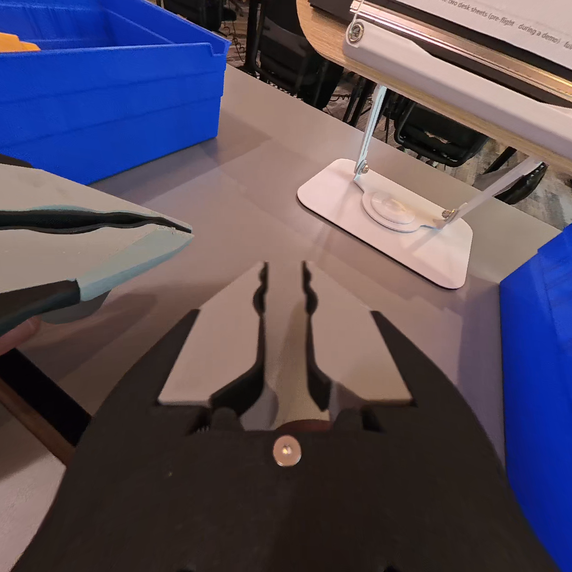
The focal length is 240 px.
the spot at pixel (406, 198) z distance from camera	35.2 cm
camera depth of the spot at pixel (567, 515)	12.5 cm
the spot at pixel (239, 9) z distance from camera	427.0 cm
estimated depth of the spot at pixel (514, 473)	16.2 cm
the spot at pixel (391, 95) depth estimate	197.5 cm
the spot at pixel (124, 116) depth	22.3 cm
